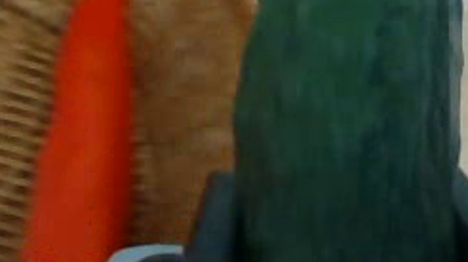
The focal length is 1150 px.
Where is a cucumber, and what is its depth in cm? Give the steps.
Pixel: (349, 82)
Edge pixels: (234, 133), (458, 129)
Size in the image = sqrt((458 - 234)**2 + (133 - 129)**2) = 224 px
Real size ~ 3.2 cm
Depth = focal length * real size / size in the image = 1150 * 3.2 / 224 = 16.4 cm
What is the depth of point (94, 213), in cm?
34.3
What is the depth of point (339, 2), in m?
0.16
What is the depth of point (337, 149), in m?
0.16
